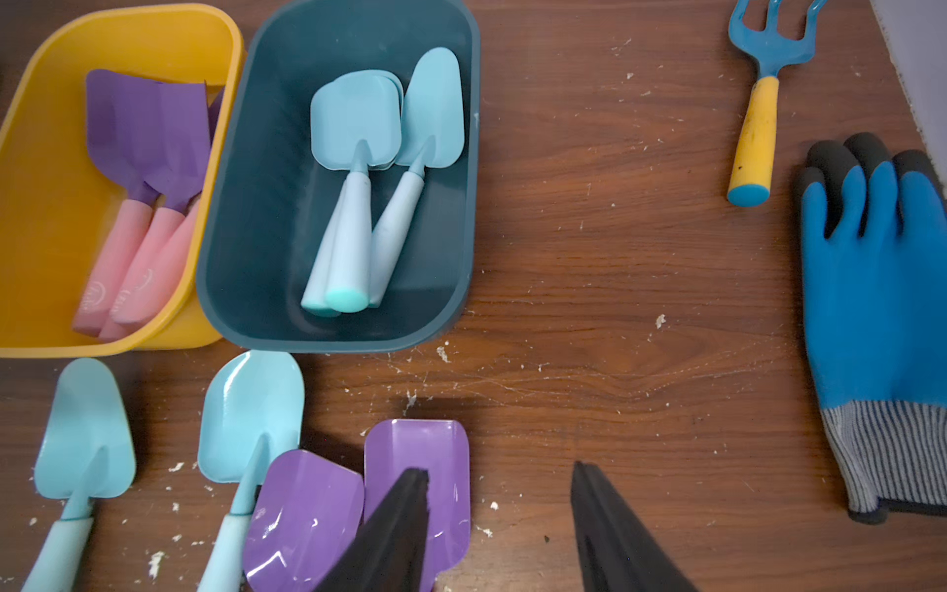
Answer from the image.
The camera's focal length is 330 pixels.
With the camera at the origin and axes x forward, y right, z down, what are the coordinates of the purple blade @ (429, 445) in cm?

(21.8, -3.7, 9.1)

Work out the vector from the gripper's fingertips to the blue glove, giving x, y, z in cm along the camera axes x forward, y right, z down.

(14.1, 27.3, -9.9)

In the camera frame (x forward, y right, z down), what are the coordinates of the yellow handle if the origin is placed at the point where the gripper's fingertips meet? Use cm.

(15.3, 19.3, -13.4)

